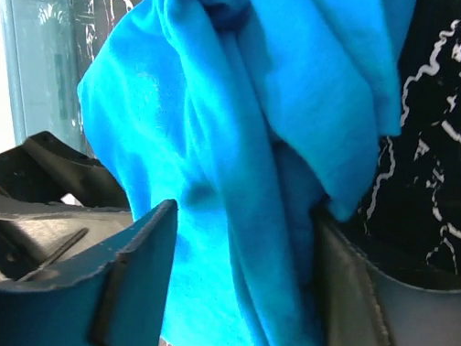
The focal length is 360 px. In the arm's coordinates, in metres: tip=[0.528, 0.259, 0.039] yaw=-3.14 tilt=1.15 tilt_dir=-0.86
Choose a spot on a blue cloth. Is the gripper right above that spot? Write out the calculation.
Blue cloth: pixel (239, 98)
Going straight down, the gripper lands at: (239, 208)
Offset right in the image ≈ 0.032 m
Offset up in the image ≈ 0.042 m
Image right, in the arm's axes = (cos(yaw), sin(yaw)) = (cos(-3.14), sin(-3.14)) = (-1.000, -0.002)
Image up, in the arm's axes = (-sin(yaw), cos(yaw)) = (0.002, -1.000)
Move = offset right × image right + offset up × image up = 0.032 × (-1.000, -0.002) + 0.042 × (0.002, -1.000) = (-0.032, -0.042) m
Goal = tip + move = (0.528, 0.259) + (-0.032, -0.042) = (0.496, 0.217) m
Distance to move = √((-0.032)² + (-0.042)²) = 0.053 m
Lined up (within 0.02 m)? 0.053 ≥ 0.02, so no
